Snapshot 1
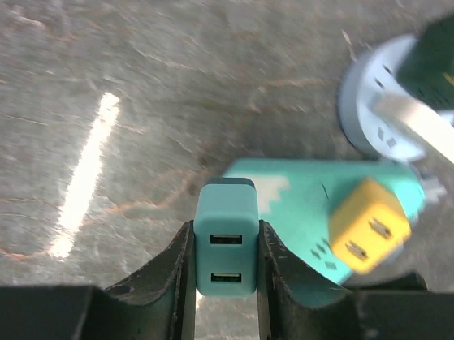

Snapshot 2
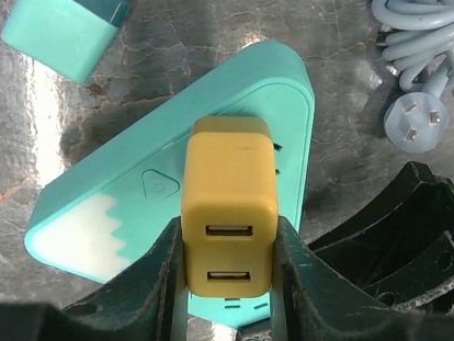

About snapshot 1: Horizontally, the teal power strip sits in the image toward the right.
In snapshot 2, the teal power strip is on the left.
